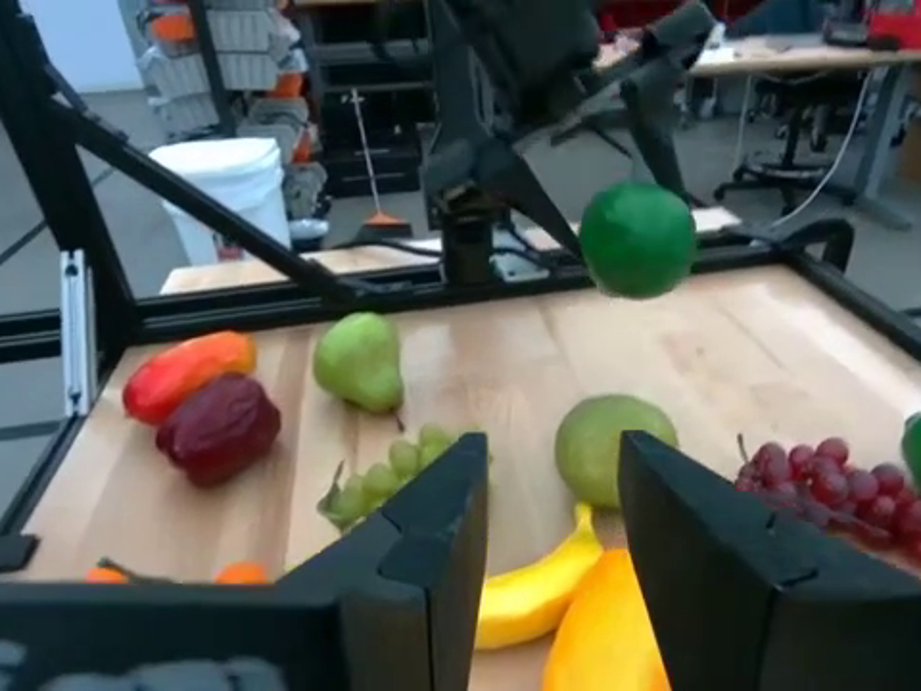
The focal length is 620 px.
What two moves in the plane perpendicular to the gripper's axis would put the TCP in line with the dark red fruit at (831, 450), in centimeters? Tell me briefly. Move 20.5 centimeters right and 14.2 centimeters down.
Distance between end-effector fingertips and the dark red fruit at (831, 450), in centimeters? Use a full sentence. The straight-line distance between the gripper tips and the dark red fruit at (831, 450) is 35.2 centimeters.
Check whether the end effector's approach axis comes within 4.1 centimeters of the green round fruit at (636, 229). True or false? False
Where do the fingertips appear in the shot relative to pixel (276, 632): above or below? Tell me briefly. The fingertips appear above pixel (276, 632) in the shot.
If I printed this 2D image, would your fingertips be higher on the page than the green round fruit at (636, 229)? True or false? False.
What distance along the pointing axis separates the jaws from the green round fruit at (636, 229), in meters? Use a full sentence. Along where the gripper points, the separation between its tips and the green round fruit at (636, 229) is 0.231 meters.
